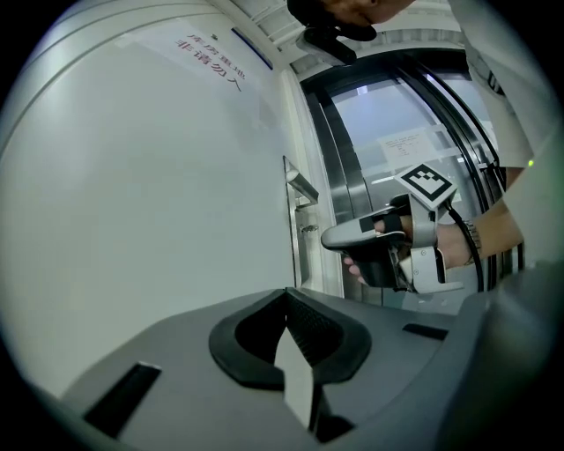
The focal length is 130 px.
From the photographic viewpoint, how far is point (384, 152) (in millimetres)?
603

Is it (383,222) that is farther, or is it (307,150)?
(307,150)

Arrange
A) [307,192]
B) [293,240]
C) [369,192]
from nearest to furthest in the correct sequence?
1. [307,192]
2. [293,240]
3. [369,192]

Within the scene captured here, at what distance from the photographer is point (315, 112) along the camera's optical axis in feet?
2.565

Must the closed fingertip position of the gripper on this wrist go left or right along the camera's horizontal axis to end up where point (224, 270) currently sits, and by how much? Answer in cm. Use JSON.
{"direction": "left", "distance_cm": 7.5}

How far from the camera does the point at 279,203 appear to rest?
27.5 centimetres

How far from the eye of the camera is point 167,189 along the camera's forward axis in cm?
10.2

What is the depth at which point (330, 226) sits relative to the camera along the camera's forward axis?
398 millimetres

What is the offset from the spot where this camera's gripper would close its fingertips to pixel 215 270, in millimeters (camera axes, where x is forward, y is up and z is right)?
(23, 3, -81)

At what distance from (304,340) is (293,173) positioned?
20.4 cm

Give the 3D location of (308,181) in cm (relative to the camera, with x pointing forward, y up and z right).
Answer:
(38.0, 13.1, 8.0)

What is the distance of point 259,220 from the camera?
8.45 inches

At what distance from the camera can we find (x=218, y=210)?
0.152 metres

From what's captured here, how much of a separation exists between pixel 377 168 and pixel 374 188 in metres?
0.127

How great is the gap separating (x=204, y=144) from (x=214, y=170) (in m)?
0.039

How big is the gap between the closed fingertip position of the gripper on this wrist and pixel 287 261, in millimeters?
153

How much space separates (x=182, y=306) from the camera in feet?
0.308

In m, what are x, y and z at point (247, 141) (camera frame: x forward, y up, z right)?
(0.218, 0.155, -0.065)

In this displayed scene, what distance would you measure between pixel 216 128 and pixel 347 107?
111.5cm

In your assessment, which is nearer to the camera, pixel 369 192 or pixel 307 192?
pixel 307 192

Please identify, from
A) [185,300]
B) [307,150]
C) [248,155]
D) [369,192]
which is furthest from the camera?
[369,192]

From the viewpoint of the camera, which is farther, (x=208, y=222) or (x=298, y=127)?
(x=298, y=127)

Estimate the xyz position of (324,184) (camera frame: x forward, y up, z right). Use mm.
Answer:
(438, 140, 148)

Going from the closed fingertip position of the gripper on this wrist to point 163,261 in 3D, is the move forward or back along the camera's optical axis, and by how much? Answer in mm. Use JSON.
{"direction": "back", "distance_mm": 19}

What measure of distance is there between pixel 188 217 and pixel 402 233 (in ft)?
0.775

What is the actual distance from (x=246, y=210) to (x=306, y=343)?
17.4 cm

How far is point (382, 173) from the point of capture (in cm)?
61.1
